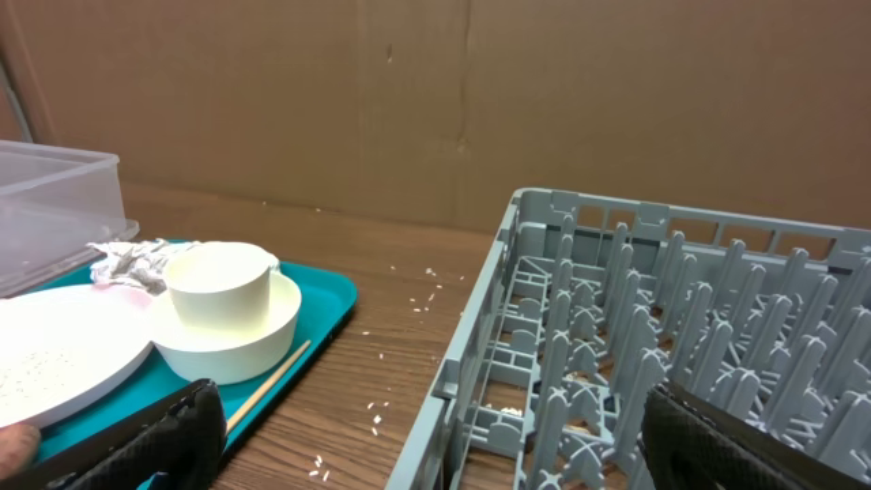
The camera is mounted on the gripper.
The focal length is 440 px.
Horizontally in the image, is the white plate seen at column 74, row 332 on the left or the right of the teal tray seen at column 328, row 287? Left.
From the camera's view, does the gripper sit left or right of the white dish seen at column 225, row 354? Right.
i need to know: does the teal tray seen at column 328, row 287 go farther from the camera or closer to the camera when it's moved to the white dish seen at column 225, row 354? Closer.
